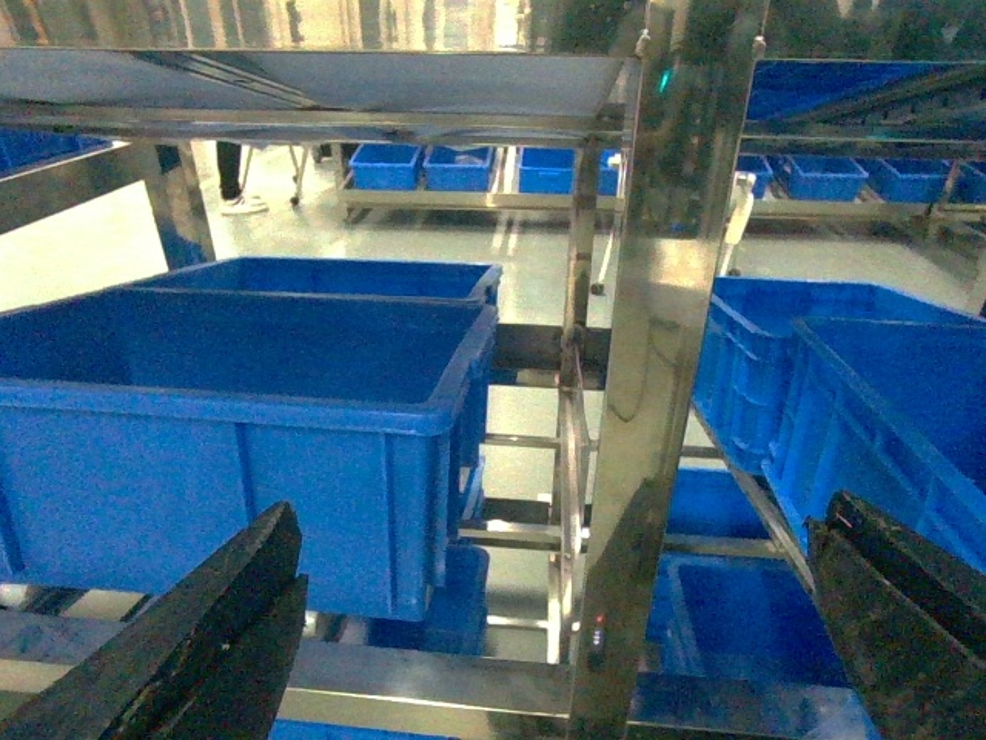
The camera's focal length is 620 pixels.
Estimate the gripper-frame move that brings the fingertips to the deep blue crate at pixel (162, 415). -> 22.9 cm left; 14.9 cm down; 25.8 cm forward
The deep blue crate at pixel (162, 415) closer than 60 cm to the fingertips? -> yes
